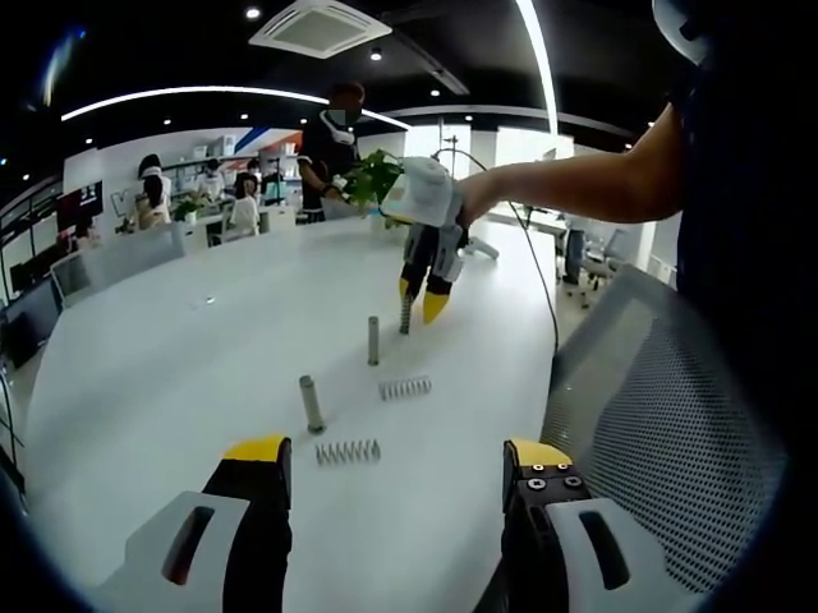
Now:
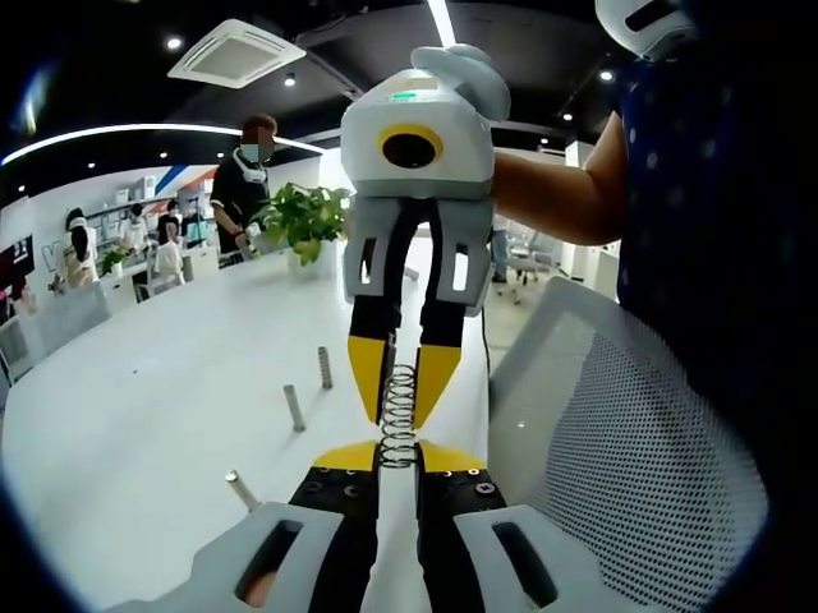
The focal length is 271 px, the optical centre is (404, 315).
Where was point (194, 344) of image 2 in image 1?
[273, 283]
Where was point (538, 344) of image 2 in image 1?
[604, 326]
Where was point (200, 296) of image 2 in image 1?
[274, 247]
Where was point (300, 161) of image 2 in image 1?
[385, 134]
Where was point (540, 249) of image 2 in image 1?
[615, 256]
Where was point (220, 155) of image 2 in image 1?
[303, 121]
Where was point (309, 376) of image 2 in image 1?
[386, 322]
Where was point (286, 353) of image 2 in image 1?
[366, 300]
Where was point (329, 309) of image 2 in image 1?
hidden
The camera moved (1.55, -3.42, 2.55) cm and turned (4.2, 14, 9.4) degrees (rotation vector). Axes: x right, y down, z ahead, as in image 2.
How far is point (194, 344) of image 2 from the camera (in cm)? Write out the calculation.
Same point in image 1: (273, 283)
Lens distortion: too large to triangulate
Estimated depth: about 42.6 cm
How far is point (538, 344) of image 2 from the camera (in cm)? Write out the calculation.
Same point in image 1: (604, 326)
Lens distortion: too large to triangulate
Estimated depth: about 29.8 cm
